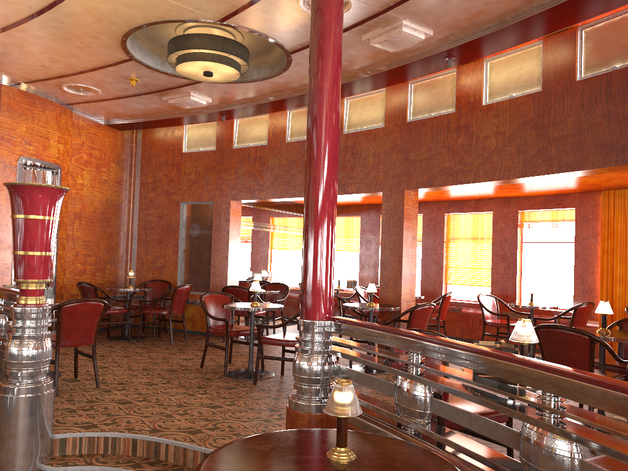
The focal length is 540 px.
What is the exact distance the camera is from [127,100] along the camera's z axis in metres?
7.13

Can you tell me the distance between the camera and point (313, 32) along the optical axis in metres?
3.34

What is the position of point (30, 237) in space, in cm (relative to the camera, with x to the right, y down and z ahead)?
(-177, -4, 340)

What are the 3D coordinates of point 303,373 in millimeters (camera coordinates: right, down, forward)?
(-60, 771, 3222)

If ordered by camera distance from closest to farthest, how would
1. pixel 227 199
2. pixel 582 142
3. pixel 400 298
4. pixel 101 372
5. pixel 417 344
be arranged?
1. pixel 417 344
2. pixel 582 142
3. pixel 101 372
4. pixel 400 298
5. pixel 227 199

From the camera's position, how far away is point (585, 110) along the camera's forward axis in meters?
4.63

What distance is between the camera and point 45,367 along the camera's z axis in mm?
3478

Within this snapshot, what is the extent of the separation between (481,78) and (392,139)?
4.12 ft

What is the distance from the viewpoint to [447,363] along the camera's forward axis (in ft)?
10.7

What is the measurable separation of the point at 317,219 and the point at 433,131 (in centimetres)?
323

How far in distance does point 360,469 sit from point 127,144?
8184mm

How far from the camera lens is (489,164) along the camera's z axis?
17.8ft

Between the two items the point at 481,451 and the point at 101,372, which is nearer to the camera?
the point at 481,451

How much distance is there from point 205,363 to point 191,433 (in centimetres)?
242

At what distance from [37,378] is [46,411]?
22 centimetres

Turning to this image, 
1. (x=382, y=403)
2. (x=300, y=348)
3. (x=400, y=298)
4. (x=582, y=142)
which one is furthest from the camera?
(x=400, y=298)

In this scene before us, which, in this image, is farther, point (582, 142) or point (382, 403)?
point (582, 142)

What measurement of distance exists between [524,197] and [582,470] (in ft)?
22.4

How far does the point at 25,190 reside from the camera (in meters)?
3.36

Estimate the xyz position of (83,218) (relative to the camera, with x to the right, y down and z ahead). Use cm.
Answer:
(-335, -36, 790)

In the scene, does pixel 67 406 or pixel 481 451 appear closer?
pixel 481 451

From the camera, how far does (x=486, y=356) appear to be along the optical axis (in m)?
2.17

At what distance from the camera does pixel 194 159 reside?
28.0ft
